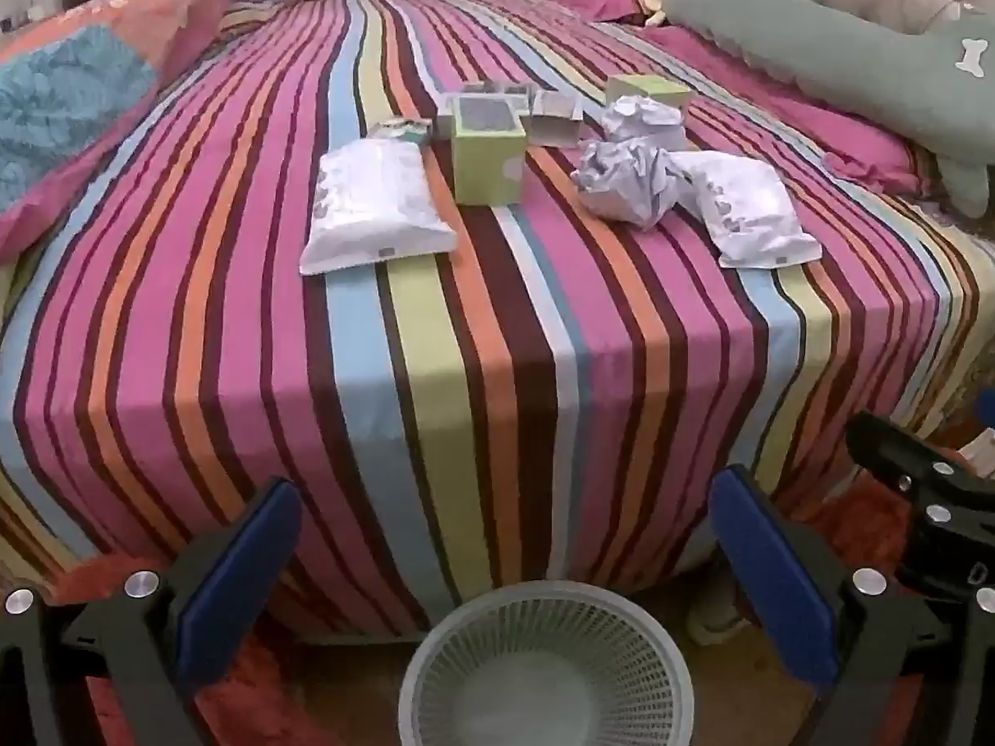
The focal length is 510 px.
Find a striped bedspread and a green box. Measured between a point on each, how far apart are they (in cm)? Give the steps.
Striped bedspread: pixel (525, 404), depth: about 27.6 cm
Green box: pixel (488, 140), depth: about 32.2 cm
Difference in the image plane: about 17.1 cm
Depth difference = 32.2 - 27.6 = 4.6 cm
Distance = sqrt(difference in the image plane^2 + depth difference^2) = sqrt(17.1^2 + 4.6^2) = 17.7 cm
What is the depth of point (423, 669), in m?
0.358
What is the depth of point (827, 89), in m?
0.529
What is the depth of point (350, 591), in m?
0.347
